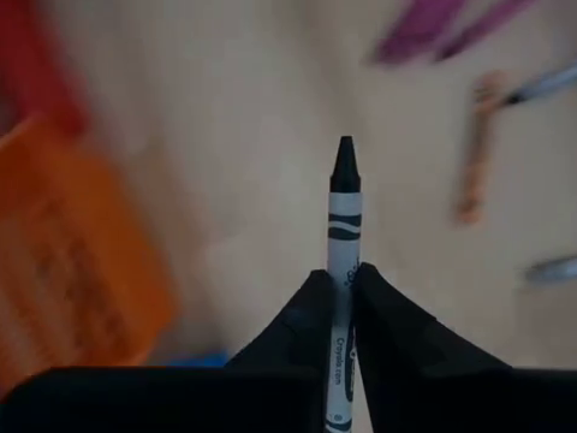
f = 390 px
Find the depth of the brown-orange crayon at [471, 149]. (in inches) Approximately 8.5 in
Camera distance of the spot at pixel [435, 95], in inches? Approximately 8.7 in
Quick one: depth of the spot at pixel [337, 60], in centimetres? Approximately 23.4 cm
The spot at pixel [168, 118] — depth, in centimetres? Approximately 26.7 cm
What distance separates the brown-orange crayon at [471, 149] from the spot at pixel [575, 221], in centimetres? Approximately 6.7 cm
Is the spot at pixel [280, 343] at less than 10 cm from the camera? Yes
